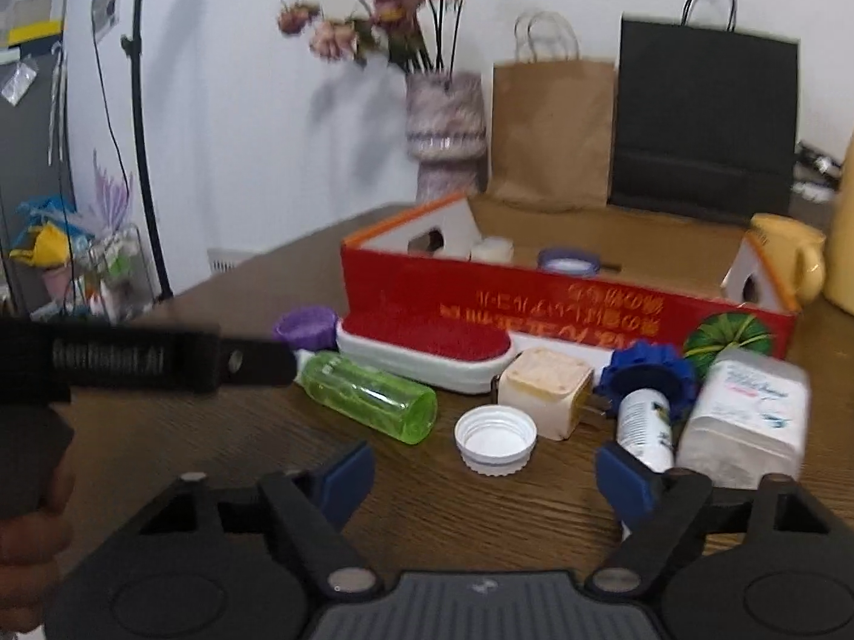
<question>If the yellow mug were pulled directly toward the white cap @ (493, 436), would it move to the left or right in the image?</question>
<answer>left</answer>
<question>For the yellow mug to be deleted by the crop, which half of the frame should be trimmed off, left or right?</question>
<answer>right</answer>
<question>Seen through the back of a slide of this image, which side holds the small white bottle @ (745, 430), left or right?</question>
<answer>left</answer>
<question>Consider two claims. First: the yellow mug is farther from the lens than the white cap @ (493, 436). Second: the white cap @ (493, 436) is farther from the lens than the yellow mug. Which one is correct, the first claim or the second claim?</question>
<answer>the first claim</answer>
